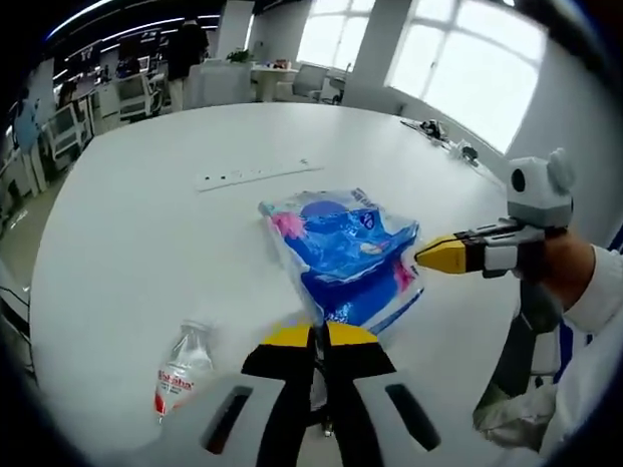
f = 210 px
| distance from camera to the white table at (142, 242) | 253 millimeters |
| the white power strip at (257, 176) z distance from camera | 412 millimeters |
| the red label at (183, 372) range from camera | 125 millimeters |
